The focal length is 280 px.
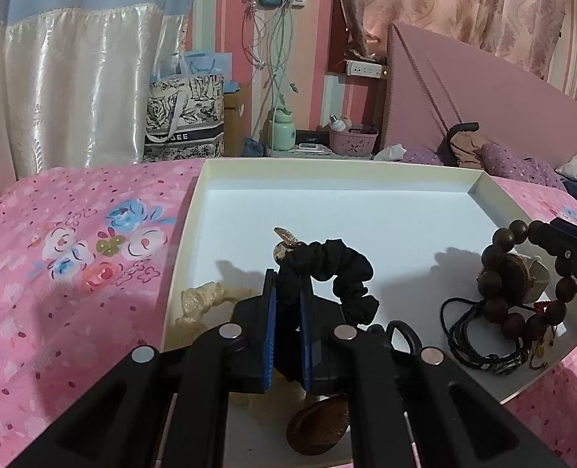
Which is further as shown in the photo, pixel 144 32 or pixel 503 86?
pixel 503 86

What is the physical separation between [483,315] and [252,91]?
1.099 metres

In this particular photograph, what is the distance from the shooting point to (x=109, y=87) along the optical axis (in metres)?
0.414

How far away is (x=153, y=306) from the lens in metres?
0.161

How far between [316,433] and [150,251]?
0.167m

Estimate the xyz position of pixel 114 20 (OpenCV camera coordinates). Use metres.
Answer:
(-0.339, -0.401, 0.340)

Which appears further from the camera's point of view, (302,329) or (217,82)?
(217,82)

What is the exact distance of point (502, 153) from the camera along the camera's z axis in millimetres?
821

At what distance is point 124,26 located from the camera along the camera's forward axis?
362 mm

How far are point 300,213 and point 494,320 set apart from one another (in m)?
0.185

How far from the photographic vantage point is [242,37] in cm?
87.1

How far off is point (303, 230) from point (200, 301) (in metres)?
0.116

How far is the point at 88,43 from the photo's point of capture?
31.7cm

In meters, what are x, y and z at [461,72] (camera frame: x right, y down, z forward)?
(0.757, -0.676, 0.898)

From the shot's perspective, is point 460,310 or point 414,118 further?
point 414,118

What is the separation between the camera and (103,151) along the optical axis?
0.472m

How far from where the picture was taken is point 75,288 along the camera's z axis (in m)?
0.153

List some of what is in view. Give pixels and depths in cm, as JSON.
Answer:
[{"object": "black scrunchie", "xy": [342, 269], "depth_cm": 13.2}, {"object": "shallow white tray", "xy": [333, 201], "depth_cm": 26.7}, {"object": "brown oval pendant", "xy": [317, 424], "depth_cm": 10.4}]
